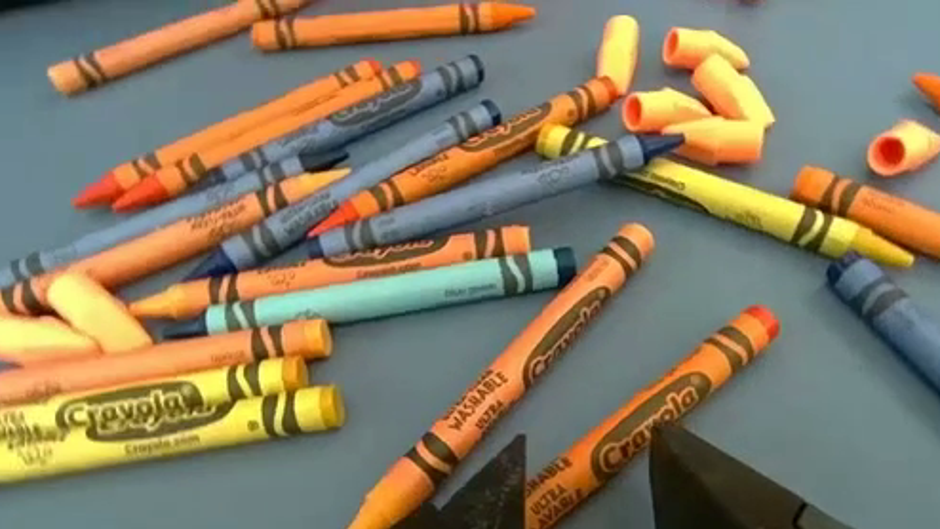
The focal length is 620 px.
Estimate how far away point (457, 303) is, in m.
0.137
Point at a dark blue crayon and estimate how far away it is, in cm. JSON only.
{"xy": [276, 235], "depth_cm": 14.8}
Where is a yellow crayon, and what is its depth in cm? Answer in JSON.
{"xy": [120, 438], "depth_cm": 11.7}
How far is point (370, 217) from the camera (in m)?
0.145
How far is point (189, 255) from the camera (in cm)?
15.2
